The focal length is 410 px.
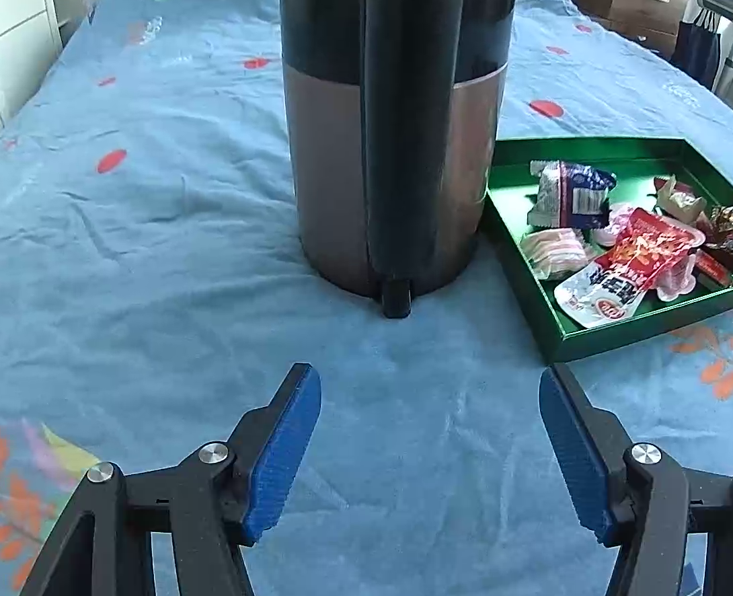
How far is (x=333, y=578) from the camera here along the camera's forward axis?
0.175 m

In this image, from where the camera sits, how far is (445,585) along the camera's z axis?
169mm

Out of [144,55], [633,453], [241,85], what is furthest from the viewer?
[144,55]

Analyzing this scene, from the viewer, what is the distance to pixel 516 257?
26.5 cm

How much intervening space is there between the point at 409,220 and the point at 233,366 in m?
0.157

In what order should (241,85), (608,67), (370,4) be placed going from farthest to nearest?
(608,67), (241,85), (370,4)

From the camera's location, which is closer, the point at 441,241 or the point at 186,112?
the point at 441,241

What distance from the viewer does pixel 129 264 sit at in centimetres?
31.0

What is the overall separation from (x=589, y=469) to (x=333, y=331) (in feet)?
0.675

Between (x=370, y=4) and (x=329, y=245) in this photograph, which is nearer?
(x=370, y=4)

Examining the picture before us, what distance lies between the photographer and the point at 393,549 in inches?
7.17

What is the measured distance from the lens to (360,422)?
0.226 m

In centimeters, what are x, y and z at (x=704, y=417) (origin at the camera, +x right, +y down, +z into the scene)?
(21.0, 8.3, 19.0)

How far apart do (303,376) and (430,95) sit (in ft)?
0.311

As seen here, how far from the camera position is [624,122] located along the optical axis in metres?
0.424

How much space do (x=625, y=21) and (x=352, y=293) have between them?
1790 mm

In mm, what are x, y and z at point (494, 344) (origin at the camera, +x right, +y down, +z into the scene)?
(80, 30, 250)

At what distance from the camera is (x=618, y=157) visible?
372 millimetres

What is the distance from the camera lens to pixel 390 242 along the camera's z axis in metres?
0.171

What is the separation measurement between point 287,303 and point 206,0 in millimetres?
1069

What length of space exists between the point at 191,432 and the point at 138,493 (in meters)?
0.171

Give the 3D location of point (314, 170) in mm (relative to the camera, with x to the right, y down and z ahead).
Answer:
(-32, -75, 236)

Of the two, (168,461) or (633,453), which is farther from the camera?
(168,461)
